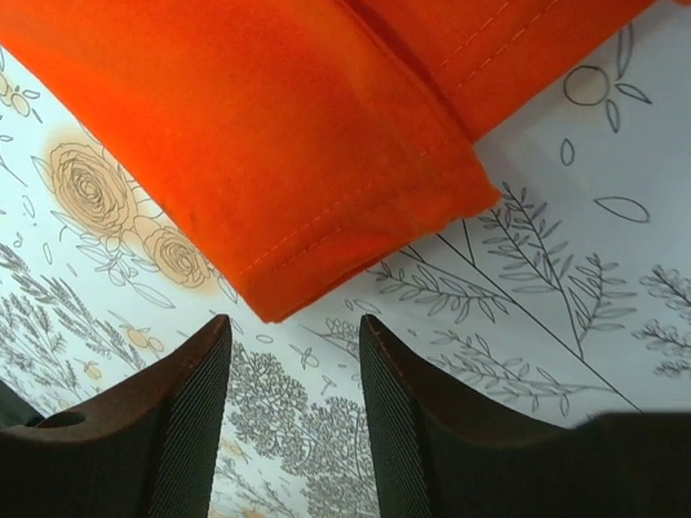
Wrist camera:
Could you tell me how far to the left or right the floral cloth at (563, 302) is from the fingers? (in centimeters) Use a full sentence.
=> The left/right gap between the gripper fingers and the floral cloth at (563, 302) measures 7.0 cm right.
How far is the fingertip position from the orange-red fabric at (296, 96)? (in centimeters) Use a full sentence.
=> Measured at the fingertips, my distance to the orange-red fabric at (296, 96) is 6.4 cm.
